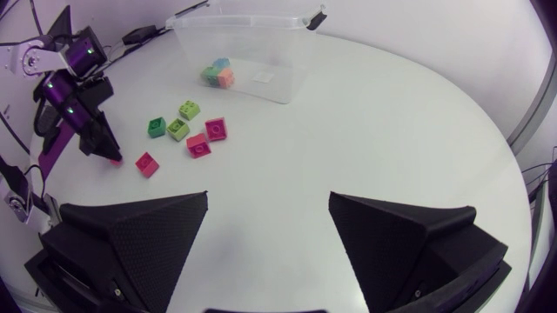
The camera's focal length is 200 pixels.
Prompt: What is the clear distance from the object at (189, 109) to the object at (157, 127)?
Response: 3.6 centimeters.

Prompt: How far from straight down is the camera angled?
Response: 34 degrees.

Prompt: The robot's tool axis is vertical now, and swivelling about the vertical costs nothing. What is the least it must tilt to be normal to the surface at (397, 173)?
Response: 0 degrees.

